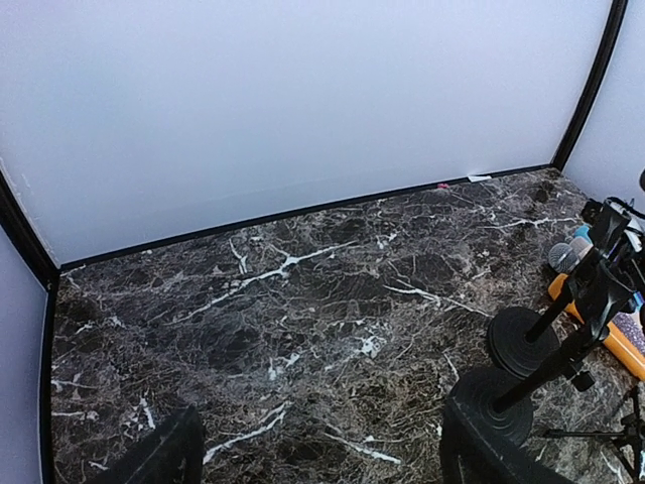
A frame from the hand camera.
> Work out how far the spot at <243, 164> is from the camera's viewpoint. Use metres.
0.484 metres
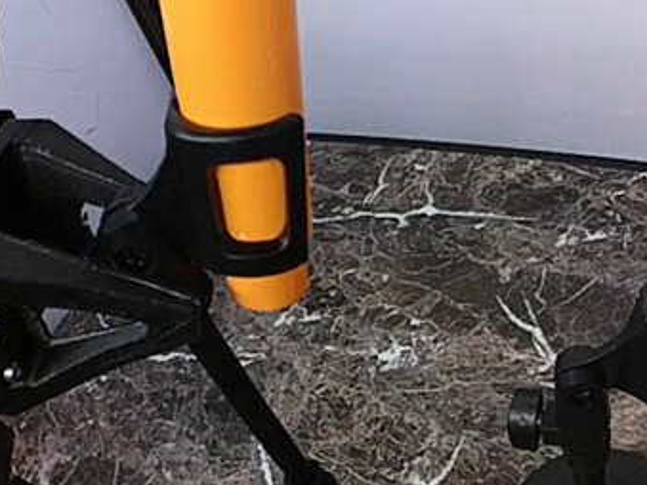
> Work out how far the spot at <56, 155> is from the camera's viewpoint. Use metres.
0.206 metres
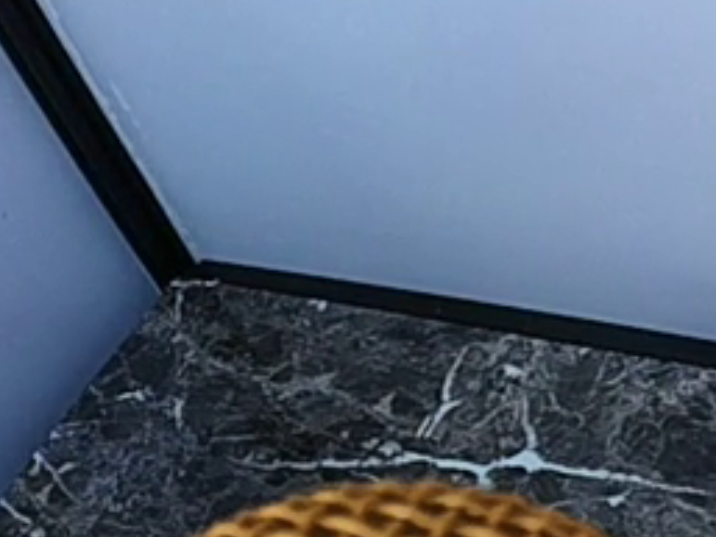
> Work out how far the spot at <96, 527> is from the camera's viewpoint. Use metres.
0.585 metres
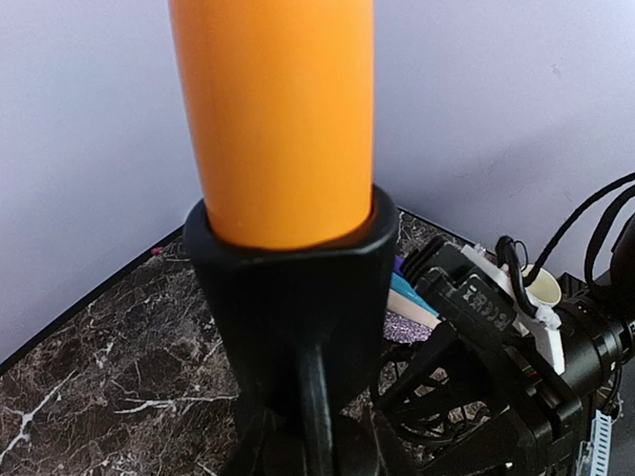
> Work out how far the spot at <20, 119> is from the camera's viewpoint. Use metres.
0.297 metres
